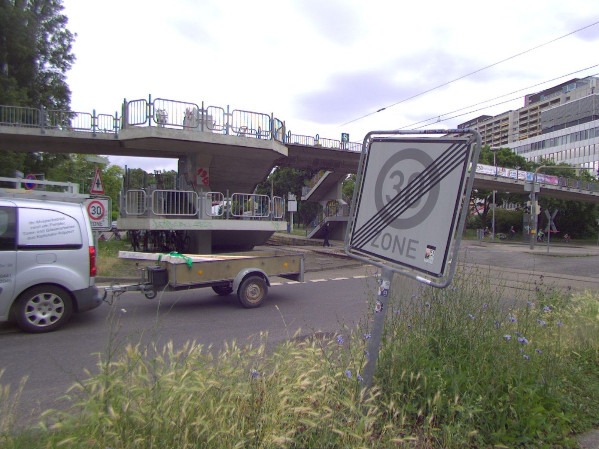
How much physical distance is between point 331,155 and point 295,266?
1815 cm

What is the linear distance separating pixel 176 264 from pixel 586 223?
230 feet

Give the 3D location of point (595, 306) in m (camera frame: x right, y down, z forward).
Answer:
(3.73, 1.00, 4.57)

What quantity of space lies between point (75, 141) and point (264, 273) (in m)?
17.6

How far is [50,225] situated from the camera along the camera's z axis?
4.98 m

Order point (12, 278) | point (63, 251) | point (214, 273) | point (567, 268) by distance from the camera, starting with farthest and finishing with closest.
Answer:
point (567, 268) → point (214, 273) → point (63, 251) → point (12, 278)

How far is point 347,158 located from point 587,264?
14886mm

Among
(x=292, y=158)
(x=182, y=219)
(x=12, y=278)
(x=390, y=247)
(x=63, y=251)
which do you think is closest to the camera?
(x=390, y=247)

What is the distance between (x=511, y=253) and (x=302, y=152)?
13137 millimetres

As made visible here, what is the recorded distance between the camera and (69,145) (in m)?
19.6

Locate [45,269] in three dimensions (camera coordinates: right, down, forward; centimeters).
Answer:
(-332, 56, 489)

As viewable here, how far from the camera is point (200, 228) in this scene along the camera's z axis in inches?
572

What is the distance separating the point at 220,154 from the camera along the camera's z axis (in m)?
15.0

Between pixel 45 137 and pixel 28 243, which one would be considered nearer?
pixel 28 243

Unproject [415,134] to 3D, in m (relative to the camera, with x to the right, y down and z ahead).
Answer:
(0.76, -0.56, 2.39)

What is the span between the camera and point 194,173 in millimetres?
15175

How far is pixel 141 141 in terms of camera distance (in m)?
13.0

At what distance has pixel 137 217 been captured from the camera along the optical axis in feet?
39.4

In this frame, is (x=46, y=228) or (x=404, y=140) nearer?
(x=404, y=140)

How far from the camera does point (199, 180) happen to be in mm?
15254

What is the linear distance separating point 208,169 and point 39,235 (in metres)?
11.4

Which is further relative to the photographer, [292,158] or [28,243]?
[292,158]

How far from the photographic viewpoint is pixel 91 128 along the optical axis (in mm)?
18836
